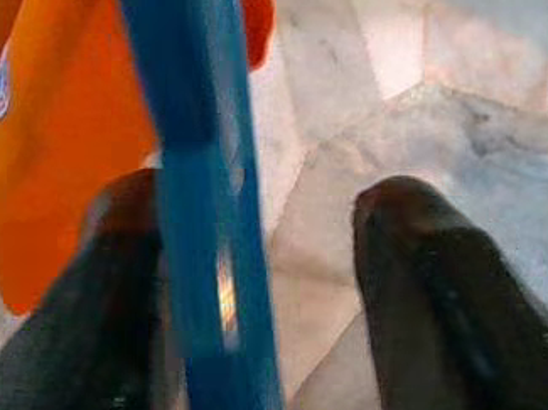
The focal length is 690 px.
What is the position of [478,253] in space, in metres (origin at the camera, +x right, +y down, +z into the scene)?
(0.022, 0.005, 0.076)

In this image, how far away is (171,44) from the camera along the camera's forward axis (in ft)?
0.213

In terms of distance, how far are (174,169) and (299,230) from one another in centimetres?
76.4

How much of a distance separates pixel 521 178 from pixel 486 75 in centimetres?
15.0

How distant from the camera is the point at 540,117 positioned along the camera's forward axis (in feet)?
3.230

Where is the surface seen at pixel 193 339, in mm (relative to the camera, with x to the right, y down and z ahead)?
(-8, 13, 67)

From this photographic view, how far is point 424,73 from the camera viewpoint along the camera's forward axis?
3.075ft

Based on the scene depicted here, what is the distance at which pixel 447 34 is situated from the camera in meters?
0.965

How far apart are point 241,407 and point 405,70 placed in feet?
2.956

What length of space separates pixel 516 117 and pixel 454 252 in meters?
0.957

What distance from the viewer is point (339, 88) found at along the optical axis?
0.890 meters

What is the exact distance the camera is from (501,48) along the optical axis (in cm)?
99.0

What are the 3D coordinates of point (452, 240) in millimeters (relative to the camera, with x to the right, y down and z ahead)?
(20, 4, 78)

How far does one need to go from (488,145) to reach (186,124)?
928 millimetres

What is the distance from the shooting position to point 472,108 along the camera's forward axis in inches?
37.39

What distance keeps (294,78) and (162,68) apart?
822mm

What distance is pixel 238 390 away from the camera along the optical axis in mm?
68

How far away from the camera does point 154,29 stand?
0.213 feet
